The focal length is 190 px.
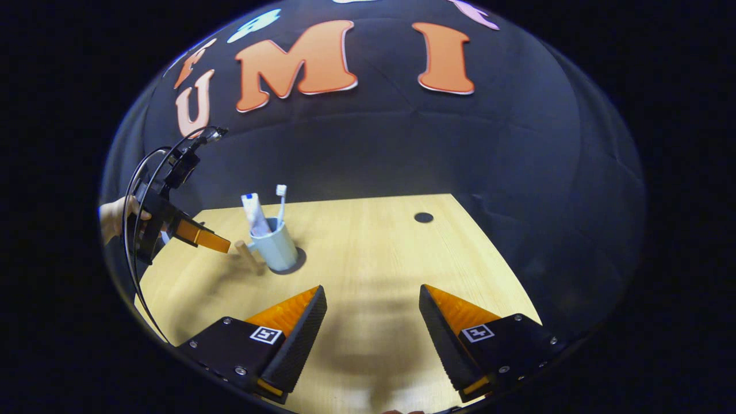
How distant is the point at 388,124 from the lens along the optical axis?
1.444ft

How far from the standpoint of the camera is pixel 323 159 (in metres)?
0.513

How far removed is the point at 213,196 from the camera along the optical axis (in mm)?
593

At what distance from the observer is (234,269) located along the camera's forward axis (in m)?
0.344

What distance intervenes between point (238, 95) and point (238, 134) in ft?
0.488

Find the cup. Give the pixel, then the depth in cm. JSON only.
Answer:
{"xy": [276, 245], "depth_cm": 32.1}

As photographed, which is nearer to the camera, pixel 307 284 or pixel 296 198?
pixel 307 284

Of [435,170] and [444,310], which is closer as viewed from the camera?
[444,310]

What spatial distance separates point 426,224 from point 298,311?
1.351 feet

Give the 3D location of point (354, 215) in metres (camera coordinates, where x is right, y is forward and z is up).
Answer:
(-0.043, 0.537, -0.013)

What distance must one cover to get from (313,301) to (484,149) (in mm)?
609

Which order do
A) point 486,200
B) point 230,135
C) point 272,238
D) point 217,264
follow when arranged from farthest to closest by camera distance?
point 486,200, point 230,135, point 217,264, point 272,238

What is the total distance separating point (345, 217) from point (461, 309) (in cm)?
45.6

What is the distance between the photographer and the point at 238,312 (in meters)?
0.236

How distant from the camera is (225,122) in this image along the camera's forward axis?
15.22 inches

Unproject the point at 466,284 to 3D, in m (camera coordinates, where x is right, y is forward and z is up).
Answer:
(0.175, 0.277, -0.150)

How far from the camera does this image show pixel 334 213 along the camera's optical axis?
1.832 ft

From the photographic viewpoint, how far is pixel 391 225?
1.555 ft
